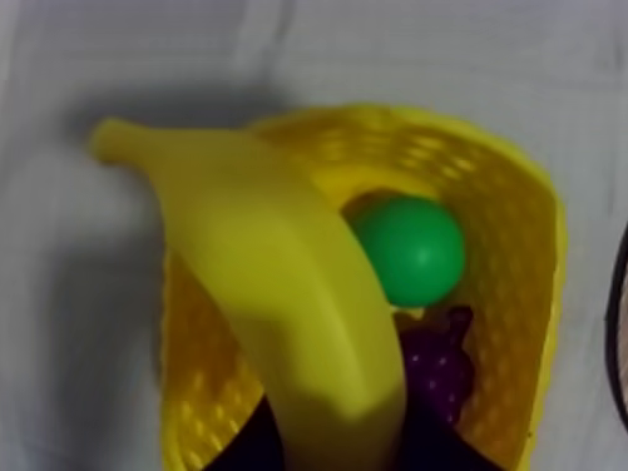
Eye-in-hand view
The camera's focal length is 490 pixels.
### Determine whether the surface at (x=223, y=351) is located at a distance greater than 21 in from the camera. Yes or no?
No

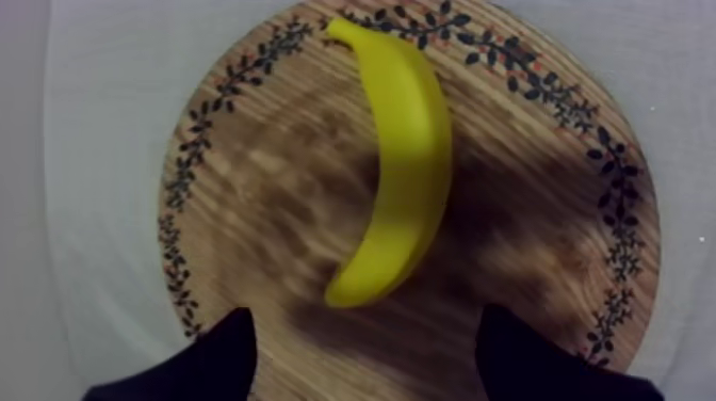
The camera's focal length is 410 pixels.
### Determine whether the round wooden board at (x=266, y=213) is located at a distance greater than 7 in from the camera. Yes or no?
Yes

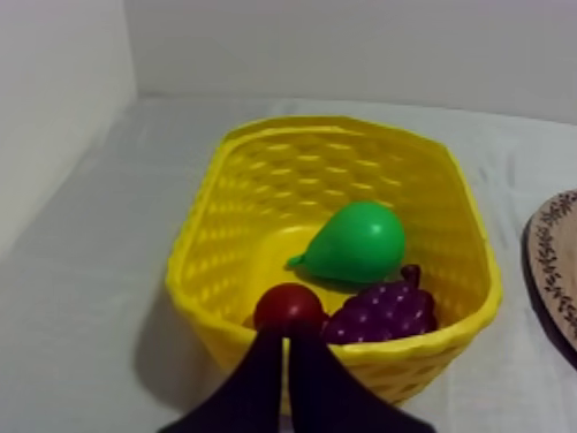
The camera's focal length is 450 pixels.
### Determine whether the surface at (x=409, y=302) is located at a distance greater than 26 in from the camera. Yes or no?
No

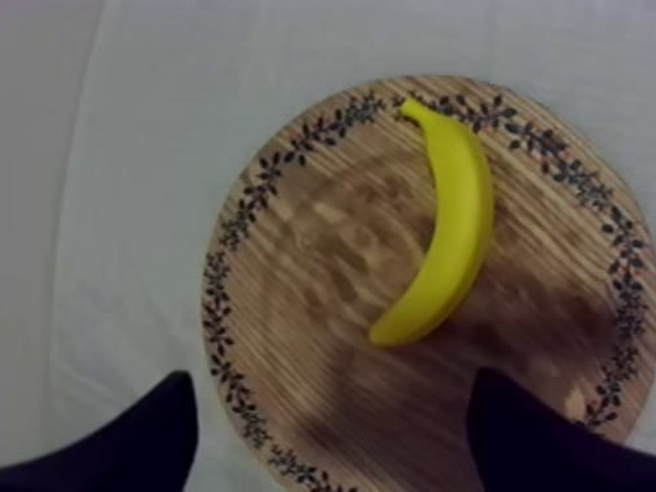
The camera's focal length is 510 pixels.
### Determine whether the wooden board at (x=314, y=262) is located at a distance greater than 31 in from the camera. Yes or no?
No

